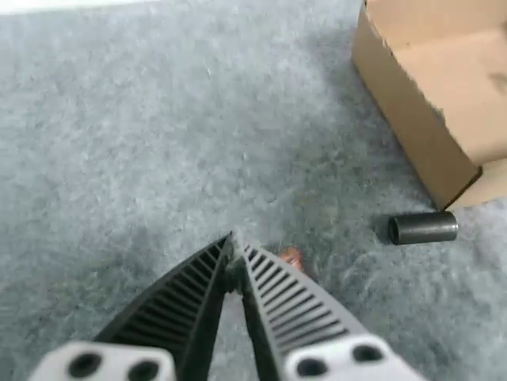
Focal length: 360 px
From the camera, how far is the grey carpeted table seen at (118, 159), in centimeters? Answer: 25.5 cm.
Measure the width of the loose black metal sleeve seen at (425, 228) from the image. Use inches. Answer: 0.7 in.
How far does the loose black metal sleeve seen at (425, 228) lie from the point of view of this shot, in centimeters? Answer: 20.5 cm.
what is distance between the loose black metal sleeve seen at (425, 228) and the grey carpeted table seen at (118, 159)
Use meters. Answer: 0.205 m.
